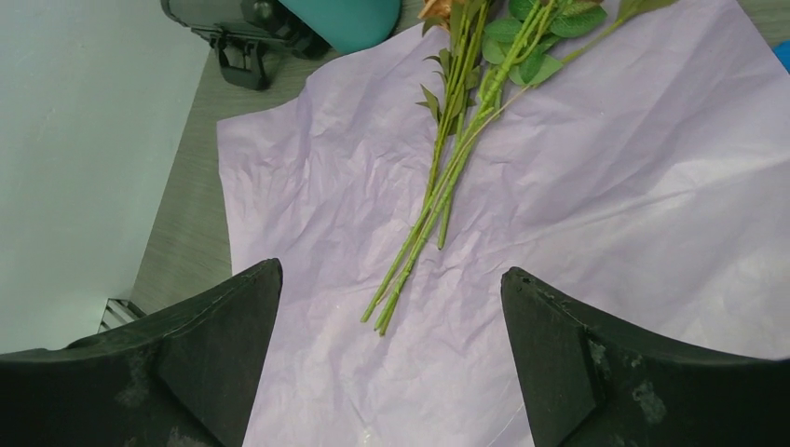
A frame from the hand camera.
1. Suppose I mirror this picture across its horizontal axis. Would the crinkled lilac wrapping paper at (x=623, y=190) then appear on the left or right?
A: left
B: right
B
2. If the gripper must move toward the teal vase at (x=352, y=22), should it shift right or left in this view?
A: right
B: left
B
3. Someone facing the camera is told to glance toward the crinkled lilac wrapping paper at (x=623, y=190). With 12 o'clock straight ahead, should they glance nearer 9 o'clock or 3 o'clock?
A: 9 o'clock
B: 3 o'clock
A
